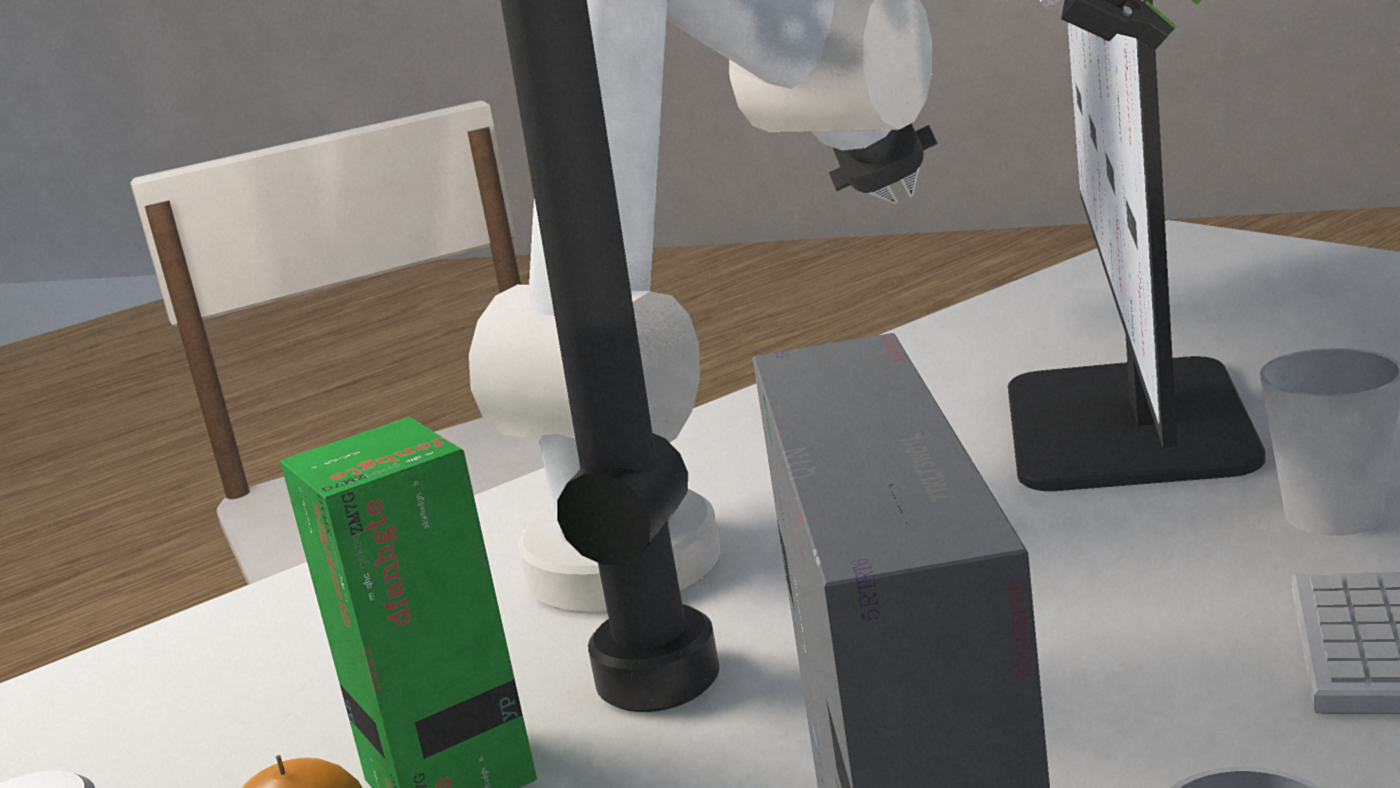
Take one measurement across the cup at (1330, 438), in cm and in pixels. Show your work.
Real span ≈ 12.0 cm
Opposite edges: (1330, 348), (1330, 534)
Span in pixels = 534 - 348 = 186 px
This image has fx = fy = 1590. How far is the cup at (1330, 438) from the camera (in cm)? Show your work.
Depth = focal length · real span / span in pixels = 1590 · 12.0 / 186 = 102.6 cm
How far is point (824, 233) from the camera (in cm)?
432.4
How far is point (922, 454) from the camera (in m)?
0.481
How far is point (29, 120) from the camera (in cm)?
512.2
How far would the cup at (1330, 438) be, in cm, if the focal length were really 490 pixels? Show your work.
Depth = focal length · real span / span in pixels = 490 · 12.0 / 186 = 31.6 cm
